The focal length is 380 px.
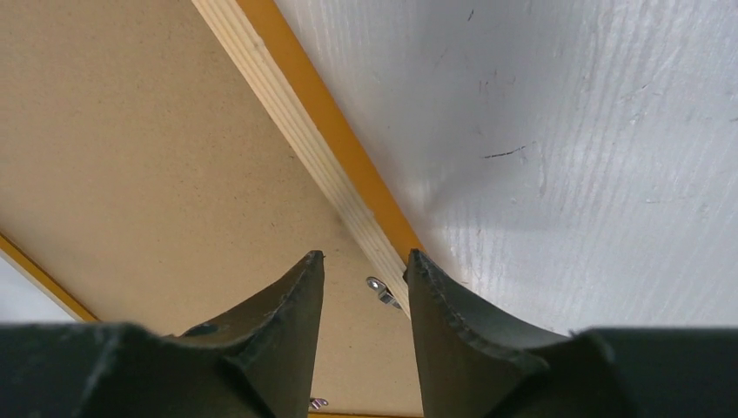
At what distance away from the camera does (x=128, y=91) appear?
16.5 cm

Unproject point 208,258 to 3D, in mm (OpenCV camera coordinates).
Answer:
(-95, 30, 223)

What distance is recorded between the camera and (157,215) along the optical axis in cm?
21.6

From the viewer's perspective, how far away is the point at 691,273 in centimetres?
13.1

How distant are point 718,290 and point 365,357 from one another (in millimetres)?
173

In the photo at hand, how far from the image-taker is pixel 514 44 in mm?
109

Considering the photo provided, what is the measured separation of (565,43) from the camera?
10.5 cm

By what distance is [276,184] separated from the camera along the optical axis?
167mm

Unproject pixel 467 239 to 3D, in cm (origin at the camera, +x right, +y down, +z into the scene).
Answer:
(4.2, 1.3, 15.5)

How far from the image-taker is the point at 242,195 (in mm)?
178

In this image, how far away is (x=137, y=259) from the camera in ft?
0.839

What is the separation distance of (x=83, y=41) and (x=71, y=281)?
0.251m

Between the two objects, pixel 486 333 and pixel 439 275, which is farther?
pixel 439 275

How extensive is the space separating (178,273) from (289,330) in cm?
19.8

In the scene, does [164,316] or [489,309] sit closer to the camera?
[489,309]

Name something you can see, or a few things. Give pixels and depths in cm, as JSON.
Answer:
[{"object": "brown backing board", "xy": [130, 157], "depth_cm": 19.1}, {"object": "white table", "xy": [566, 131], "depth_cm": 11.8}]

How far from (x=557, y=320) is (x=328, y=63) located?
14.4 centimetres

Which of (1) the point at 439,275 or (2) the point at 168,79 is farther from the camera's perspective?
(2) the point at 168,79
